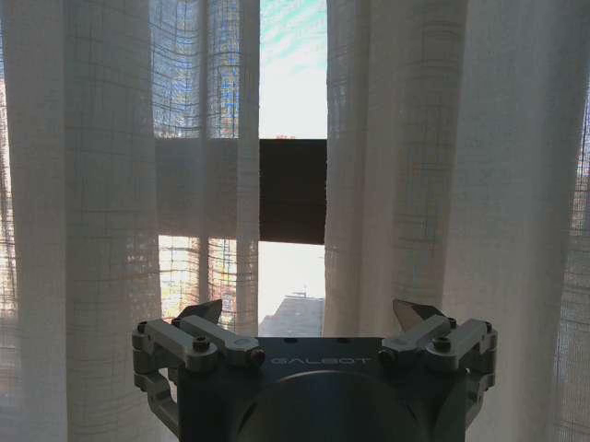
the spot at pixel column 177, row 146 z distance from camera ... 39 cm
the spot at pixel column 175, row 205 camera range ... 39 cm
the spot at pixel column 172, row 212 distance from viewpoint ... 39 cm
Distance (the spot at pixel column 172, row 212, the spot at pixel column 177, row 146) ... 7 cm
